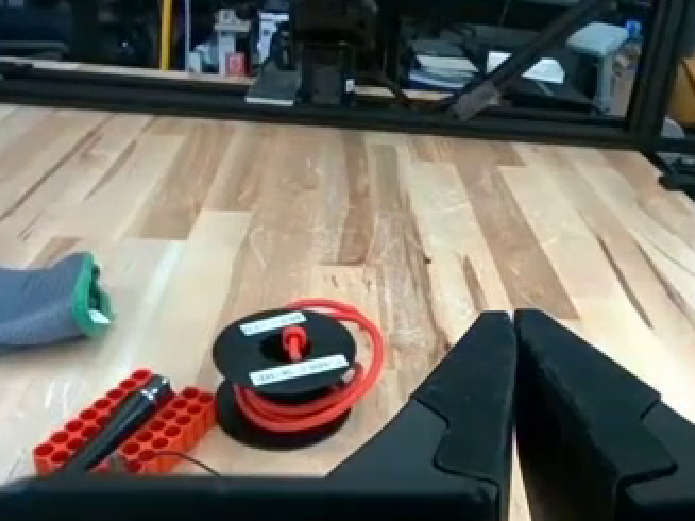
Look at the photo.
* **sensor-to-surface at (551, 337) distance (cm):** 9
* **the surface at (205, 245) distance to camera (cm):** 50
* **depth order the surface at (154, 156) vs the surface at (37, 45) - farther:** surface at (37, 45)
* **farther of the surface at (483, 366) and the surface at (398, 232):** surface at (398, 232)
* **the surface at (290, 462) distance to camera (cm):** 32
